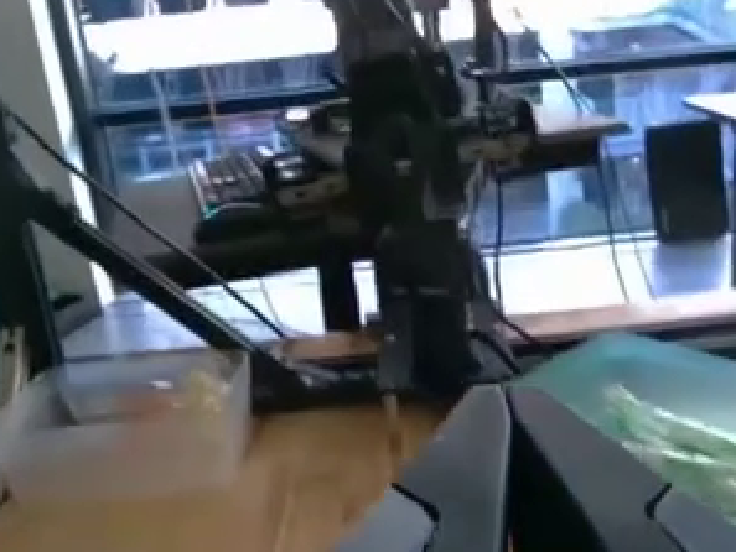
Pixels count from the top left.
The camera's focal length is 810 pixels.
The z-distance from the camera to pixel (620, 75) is 346.4 cm.
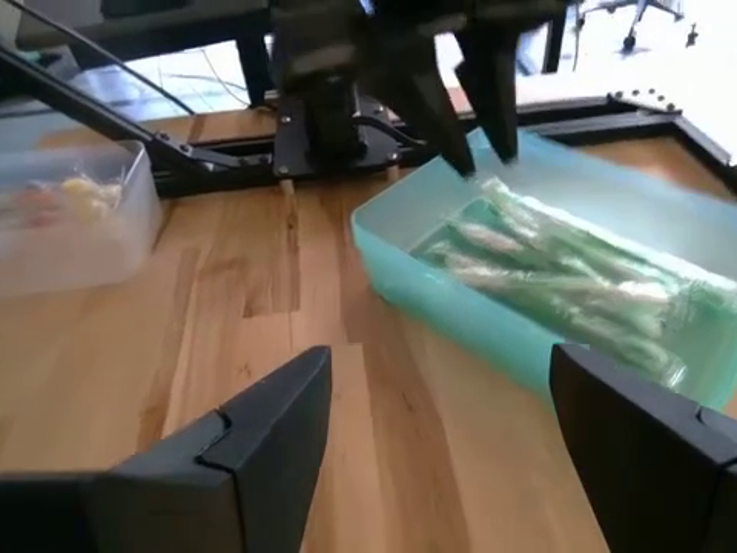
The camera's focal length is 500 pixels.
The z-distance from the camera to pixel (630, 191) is 38.3 cm.
